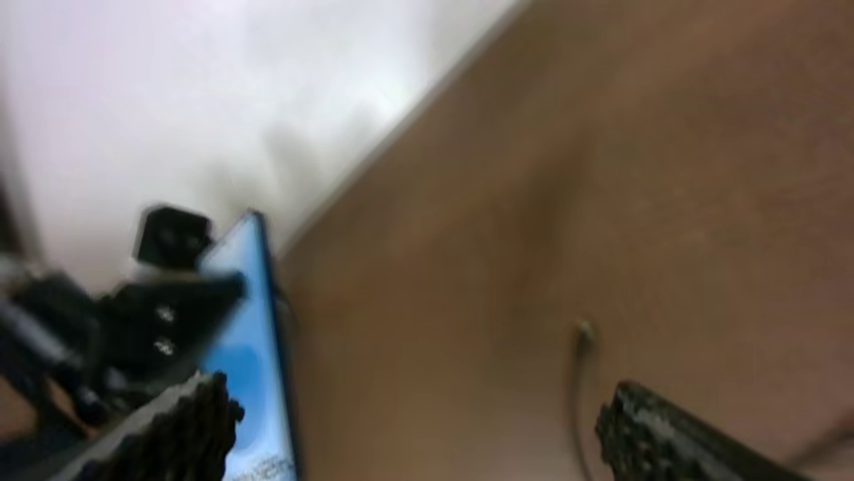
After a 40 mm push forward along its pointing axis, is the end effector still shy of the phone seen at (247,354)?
Yes.
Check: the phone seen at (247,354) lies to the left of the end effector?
Yes.
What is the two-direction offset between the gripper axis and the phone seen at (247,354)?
Left 89 mm; down 73 mm.
